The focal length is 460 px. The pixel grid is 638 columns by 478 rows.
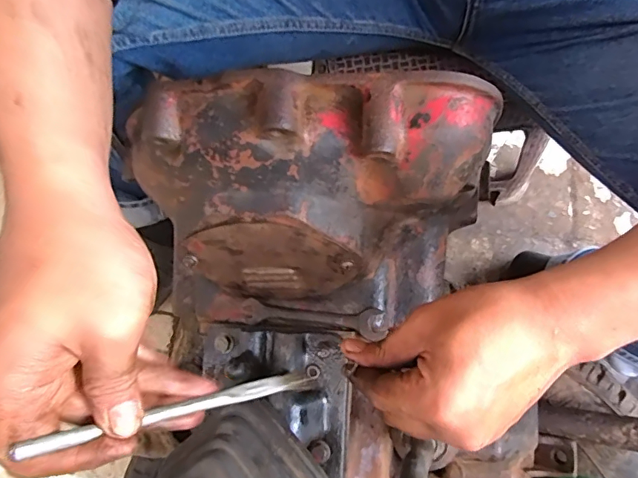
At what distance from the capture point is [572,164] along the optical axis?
755 mm

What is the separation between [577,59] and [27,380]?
41.5cm

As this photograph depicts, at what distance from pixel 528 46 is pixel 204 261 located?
0.331 m

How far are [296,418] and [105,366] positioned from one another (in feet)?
0.638

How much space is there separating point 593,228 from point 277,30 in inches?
23.55

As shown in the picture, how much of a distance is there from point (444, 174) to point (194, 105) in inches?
7.57

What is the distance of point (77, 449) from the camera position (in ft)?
0.720

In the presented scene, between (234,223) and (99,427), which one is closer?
(99,427)

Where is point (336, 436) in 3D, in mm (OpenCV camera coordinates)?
(15, 166, 386)

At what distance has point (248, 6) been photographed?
379mm

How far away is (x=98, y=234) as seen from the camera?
21.9 centimetres

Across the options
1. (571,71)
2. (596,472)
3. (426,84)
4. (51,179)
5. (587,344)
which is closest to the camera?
(51,179)

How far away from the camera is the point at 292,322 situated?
423mm

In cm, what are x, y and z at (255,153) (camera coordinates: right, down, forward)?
(-4.5, -6.2, 34.6)

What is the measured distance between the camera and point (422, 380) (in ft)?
0.790

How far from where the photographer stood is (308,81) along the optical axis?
1.075 ft

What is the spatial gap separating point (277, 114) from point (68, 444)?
22.3 centimetres

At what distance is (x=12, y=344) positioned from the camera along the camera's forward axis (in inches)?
7.76

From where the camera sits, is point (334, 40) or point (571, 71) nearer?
point (571, 71)

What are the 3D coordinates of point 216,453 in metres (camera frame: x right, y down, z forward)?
(-0.069, 0.145, 0.313)

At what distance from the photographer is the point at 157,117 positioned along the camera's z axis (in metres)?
0.358

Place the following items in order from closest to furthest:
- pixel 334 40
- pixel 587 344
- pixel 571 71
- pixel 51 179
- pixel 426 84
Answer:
1. pixel 51 179
2. pixel 587 344
3. pixel 426 84
4. pixel 571 71
5. pixel 334 40
